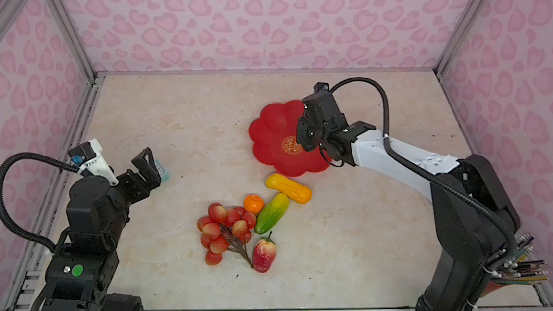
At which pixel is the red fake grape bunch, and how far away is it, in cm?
(226, 228), 85.6 cm
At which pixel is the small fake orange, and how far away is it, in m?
(253, 203), 0.891 m
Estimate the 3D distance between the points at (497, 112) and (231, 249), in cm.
81.4
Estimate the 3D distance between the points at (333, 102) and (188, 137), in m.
0.49
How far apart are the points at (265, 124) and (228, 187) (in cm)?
21.4
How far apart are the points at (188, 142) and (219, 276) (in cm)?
38.0
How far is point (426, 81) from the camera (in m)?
1.22
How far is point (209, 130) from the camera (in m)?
1.09
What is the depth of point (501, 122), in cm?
99.9
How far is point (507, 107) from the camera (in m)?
0.98
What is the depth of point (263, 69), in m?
1.27
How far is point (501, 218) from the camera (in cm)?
49.9
